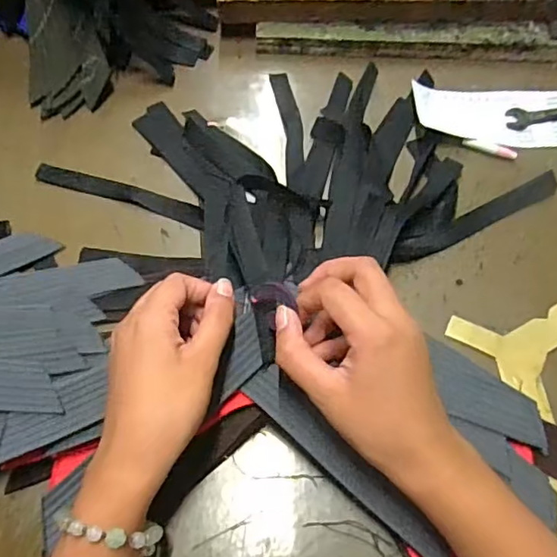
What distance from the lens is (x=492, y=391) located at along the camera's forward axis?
386mm

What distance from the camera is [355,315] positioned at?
0.306 metres

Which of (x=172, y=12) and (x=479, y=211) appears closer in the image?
(x=479, y=211)

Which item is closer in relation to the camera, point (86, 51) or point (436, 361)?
point (436, 361)

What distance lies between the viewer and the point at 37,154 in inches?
19.24

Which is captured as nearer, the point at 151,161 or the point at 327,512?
the point at 327,512

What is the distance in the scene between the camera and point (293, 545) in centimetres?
34.4

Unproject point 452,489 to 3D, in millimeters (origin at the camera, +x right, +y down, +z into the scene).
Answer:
(91, 111, 291)

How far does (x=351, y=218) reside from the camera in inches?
16.27

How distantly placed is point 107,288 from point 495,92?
0.377m

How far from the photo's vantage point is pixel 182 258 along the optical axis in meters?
0.438

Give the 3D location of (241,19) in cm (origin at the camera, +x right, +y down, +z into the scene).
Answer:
(-3.3, -22.6, 52.5)

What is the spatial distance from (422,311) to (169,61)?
1.044ft

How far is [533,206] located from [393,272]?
5.11 inches

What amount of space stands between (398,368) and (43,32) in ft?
1.431

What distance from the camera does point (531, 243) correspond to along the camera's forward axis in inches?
17.65

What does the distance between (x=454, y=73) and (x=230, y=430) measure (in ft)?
1.227

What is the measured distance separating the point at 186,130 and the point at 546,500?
387 mm

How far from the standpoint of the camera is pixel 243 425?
0.360 metres

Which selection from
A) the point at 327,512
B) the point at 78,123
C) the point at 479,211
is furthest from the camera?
the point at 78,123

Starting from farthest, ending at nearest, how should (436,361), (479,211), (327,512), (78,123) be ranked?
(78,123) → (479,211) → (436,361) → (327,512)

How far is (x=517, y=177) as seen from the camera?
472 millimetres

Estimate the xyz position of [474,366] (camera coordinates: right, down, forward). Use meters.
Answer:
(0.138, 0.063, 0.398)
